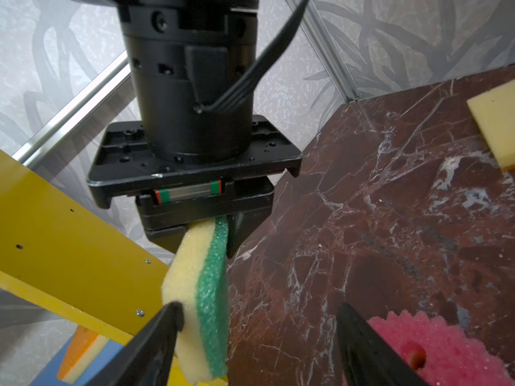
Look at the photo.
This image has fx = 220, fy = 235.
Sorting items by how far they are from the camera, closest first, does the green sponge located at x=194, y=284 come after the pink sponge located at x=449, y=359? No
Does `assert z(the green sponge located at x=194, y=284) >= z(the yellow sponge located at x=505, y=124)` pass, with z the distance along the camera's optical axis? No
Scanning the photo from left to right, which object comes up first: the yellow sponge located at x=505, y=124 or the green sponge located at x=194, y=284? The green sponge
Turning the photo 90 degrees so its left edge becomes the bottom, would the pink sponge located at x=449, y=359 be above or below the gripper? Above
In the camera image, is it false that the pink sponge located at x=449, y=359 isn't on the green sponge located at x=194, y=284's right? Yes
If one arm comes in from the left edge of the photo and another from the right, which arm is farther from the yellow sponge located at x=505, y=124, right or left? Left
